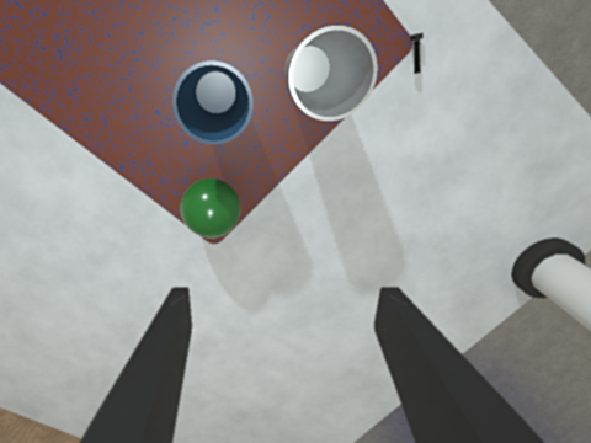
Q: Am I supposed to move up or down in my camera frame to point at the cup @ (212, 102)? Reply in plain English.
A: Go up to aim at the cup @ (212, 102).
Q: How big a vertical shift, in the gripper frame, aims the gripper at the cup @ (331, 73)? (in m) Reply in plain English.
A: 0.043 m up relative to the gripper axis.
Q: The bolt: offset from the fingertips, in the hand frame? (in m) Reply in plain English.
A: I'd say 0.166 m to the right, 0.065 m up and 0.342 m forward.
